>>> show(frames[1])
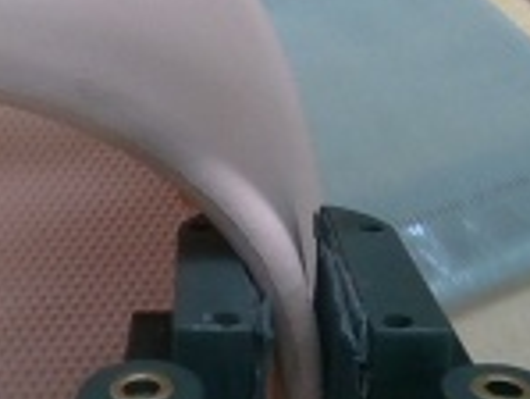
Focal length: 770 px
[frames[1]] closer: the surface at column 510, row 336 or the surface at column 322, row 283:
the surface at column 322, row 283
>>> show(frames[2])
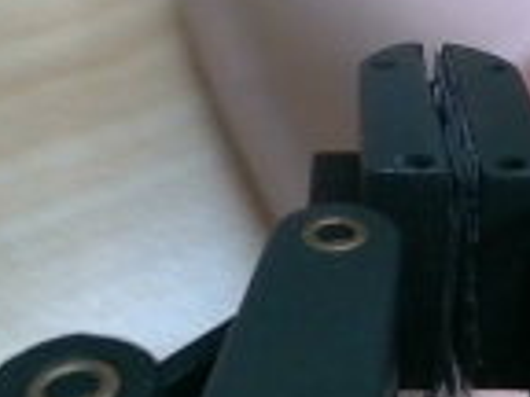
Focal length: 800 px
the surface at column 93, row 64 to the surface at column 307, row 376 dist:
15.0 centimetres
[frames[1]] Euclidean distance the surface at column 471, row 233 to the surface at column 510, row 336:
3.2 centimetres
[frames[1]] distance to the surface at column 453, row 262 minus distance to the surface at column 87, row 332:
6.8 centimetres
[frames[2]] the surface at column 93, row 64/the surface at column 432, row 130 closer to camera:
the surface at column 432, row 130
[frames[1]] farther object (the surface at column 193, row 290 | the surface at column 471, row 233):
the surface at column 471, row 233
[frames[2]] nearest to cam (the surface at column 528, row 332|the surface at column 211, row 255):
the surface at column 528, row 332
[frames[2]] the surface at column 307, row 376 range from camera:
6.0 centimetres
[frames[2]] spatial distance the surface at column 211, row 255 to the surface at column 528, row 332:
10.5 centimetres
